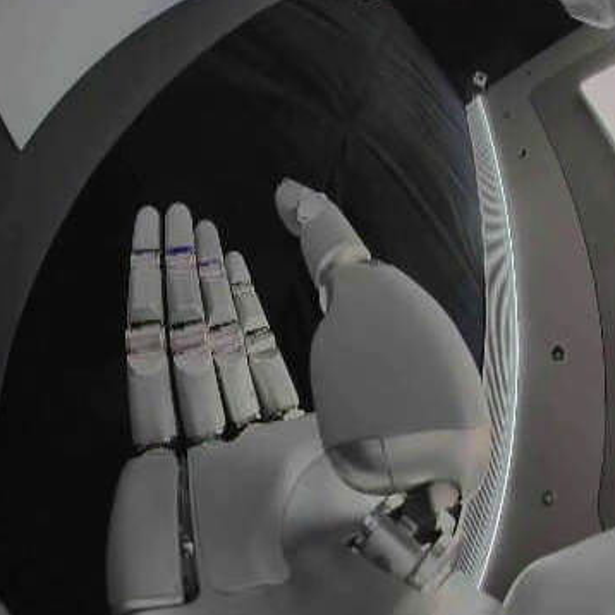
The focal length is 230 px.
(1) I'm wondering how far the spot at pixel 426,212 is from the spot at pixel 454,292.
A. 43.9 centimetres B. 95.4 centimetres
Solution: A
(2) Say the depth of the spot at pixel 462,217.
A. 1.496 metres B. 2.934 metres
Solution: A
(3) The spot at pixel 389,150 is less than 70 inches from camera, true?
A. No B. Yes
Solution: B
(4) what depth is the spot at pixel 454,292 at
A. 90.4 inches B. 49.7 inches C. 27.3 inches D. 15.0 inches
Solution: B
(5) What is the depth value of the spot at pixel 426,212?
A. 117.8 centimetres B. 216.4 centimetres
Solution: A
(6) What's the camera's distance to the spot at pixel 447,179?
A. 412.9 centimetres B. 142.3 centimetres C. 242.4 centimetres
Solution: B
